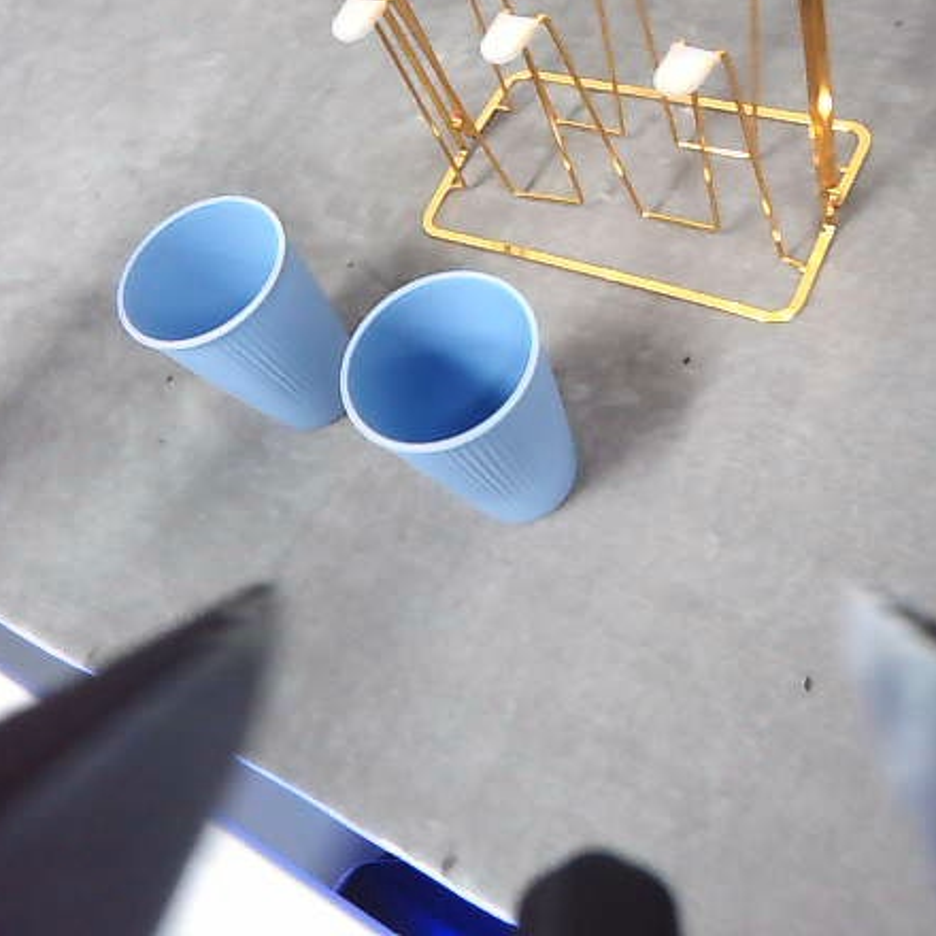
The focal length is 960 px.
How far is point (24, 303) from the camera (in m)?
0.606
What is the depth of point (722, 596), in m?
0.412
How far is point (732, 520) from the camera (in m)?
0.427
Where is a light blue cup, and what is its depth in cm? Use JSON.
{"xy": [220, 296], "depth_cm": 49.0}
